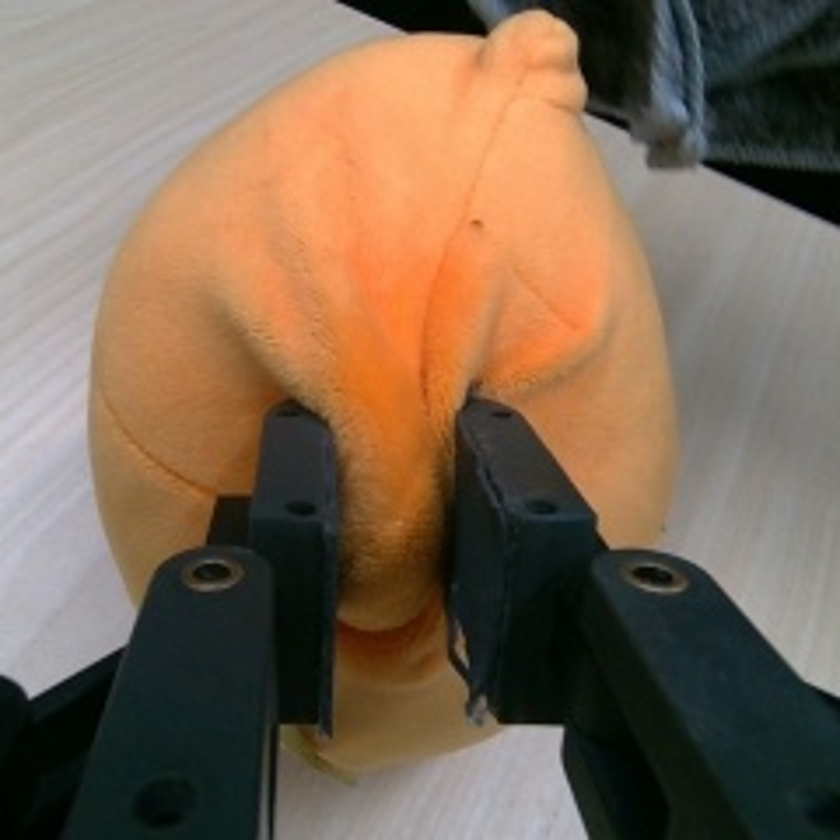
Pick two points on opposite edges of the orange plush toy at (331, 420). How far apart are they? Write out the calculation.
True size ≈ 9.1 cm
Edge pixels: (98, 494), (660, 318)
Apparent size = √((660 - 98)² + (494 - 318)²) = 589 px
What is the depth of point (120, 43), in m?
0.376
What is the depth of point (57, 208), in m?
0.291
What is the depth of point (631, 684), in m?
0.061
